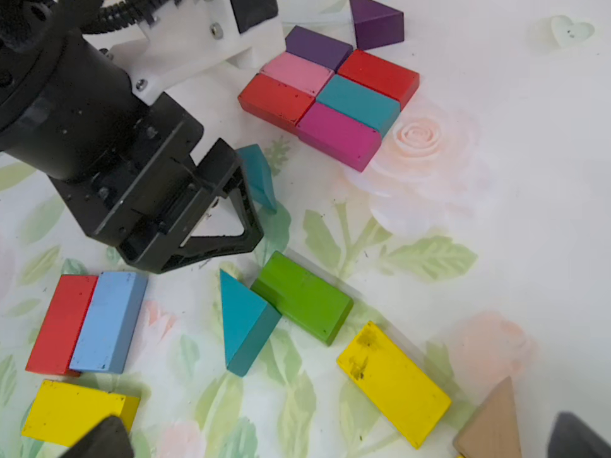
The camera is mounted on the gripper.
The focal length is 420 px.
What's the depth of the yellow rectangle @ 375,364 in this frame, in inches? It's roughly 9.3 inches from the lens.
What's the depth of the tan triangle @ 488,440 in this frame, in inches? It's roughly 7.9 inches from the lens.
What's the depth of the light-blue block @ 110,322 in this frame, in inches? It's roughly 10.6 inches from the lens.
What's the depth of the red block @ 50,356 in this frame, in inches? It's roughly 10.4 inches from the lens.
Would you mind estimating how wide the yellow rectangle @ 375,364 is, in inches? I'd estimate 1.2 inches.
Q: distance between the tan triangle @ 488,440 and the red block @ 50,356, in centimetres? About 25.9 centimetres, straight-line.
